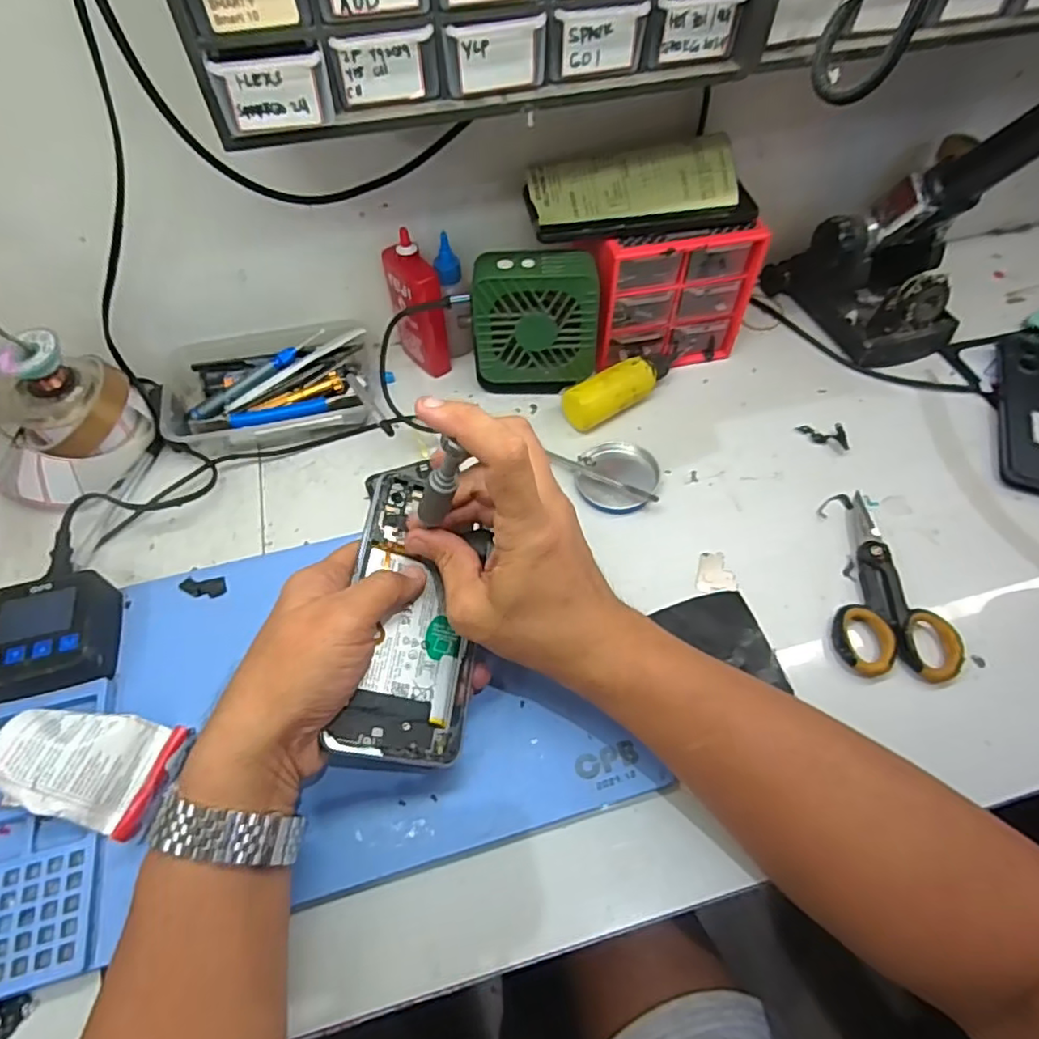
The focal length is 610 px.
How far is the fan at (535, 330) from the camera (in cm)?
50.5
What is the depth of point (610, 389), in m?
0.50
